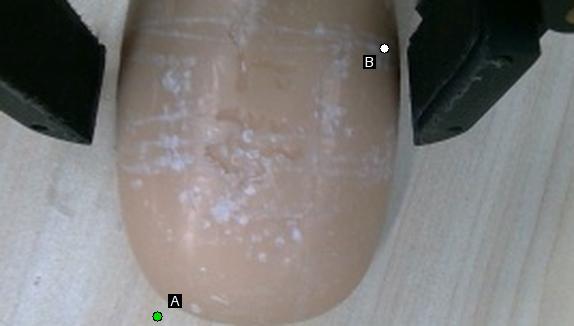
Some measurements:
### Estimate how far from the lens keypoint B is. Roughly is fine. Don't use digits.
Seventy-nine millimetres.

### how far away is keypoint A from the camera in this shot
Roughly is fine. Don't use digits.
One hundred sixteen millimetres.

